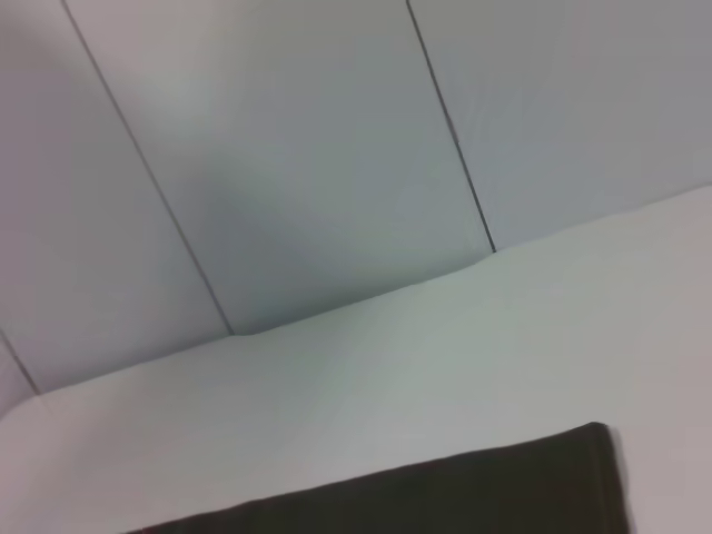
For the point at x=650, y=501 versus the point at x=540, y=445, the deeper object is the point at x=540, y=445.
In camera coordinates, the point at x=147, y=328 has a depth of 1039 mm.
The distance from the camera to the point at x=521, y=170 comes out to 824 mm.
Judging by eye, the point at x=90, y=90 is 892 mm from the camera.
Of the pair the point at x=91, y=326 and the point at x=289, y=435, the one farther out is the point at x=91, y=326.
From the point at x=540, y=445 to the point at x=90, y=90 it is 725 mm.
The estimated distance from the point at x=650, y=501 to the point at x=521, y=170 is 490 mm.
